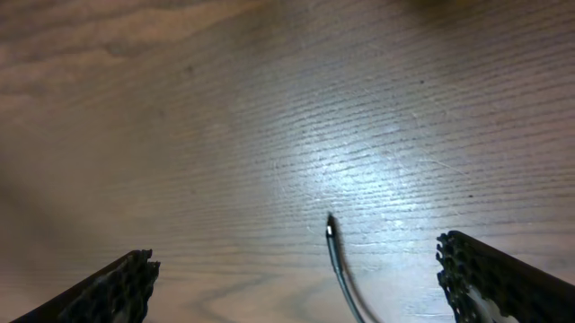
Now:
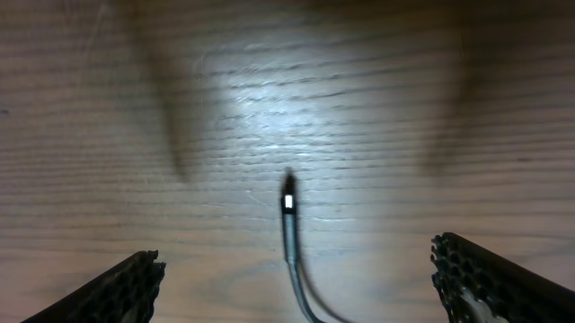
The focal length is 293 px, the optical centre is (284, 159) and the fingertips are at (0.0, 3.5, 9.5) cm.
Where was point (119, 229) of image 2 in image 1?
[237, 255]
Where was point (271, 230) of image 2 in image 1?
[326, 253]
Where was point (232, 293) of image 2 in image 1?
[308, 306]
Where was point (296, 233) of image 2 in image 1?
[340, 254]
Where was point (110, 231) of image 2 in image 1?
[232, 258]
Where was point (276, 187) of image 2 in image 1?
[323, 223]
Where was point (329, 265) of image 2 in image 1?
[370, 280]
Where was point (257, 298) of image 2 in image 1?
[326, 312]
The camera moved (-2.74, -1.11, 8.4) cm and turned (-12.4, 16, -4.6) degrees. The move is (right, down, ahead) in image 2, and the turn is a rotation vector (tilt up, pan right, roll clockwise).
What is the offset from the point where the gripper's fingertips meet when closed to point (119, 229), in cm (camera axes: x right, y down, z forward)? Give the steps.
Same point in image 1: (237, 255)
Lens distortion: small
Without the rotation = (237, 255) rotated by (12.4, -16, 4.6) degrees = (145, 186)
Disparity in y = 186 − 229 = -43 px
Pixels from centre = 186 − 159 = 27 px
Depth = (focal length × move down − pixels from centre × move ahead) ÷ disparity = (293 × (-1.11) − 27 × 8.4) ÷ (-43) = (-325.23 − 226.8) ÷ (-43) = -552.03 ÷ (-43) = 12.8 cm
Right of the camera = (x − centre x) × depth ÷ focal length = (119 − 284) × 12.8 ÷ 293 = -7.2 cm
Down from the camera = (y − centre y) × depth ÷ focal length = (229 − 159) × 12.8 ÷ 293 = 3.1 cm
Offset = (right, down, depth) − fingertips = (-7.2, 3.1, 12.8) − (0.0, 3.5, 9.5) = (-7.2, -0.4, 3.3) cm
Between the fingers? no
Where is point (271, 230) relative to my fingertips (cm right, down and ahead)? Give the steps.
Same point in image 1: (326, 253)
Lens distortion: small
Without the rotation = (326, 253) rotated by (12.4, -16, 4.6) degrees = (238, 186)
Disparity in y = 186 − 230 = -44 px
Pixels from centre = 186 − 159 = 27 px
Depth = (focal length × move down − pixels from centre × move ahead) ÷ disparity = (293 × (-1.11) − 27 × 8.4) ÷ (-44) = (-325.23 − 226.8) ÷ (-44) = -552.03 ÷ (-44) = 12.5 cm
Right of the camera = (x − centre x) × depth ÷ focal length = (271 − 284) × 12.5 ÷ 293 = -0.6 cm
Down from the camera = (y − centre y) × depth ÷ focal length = (230 − 159) × 12.5 ÷ 293 = 3.0 cm
Offset = (right, down, depth) − fingertips = (-0.6, 3.0, 12.5) − (0.0, 3.5, 9.5) = (-0.6, -0.5, 3.0) cm
Between the fingers? no
